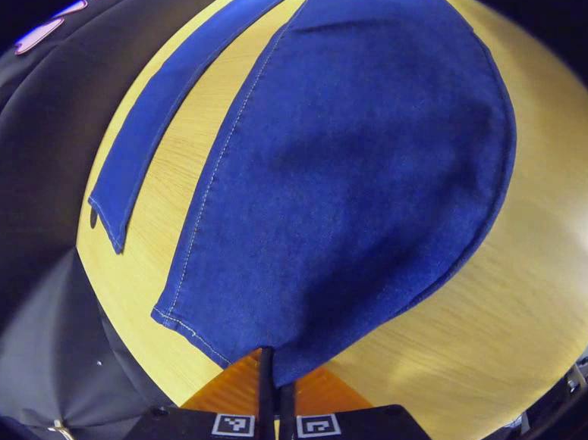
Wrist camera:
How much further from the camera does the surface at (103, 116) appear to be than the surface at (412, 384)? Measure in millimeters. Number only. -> 273
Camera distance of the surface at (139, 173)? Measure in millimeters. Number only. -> 229
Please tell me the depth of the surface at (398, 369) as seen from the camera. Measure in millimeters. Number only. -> 88
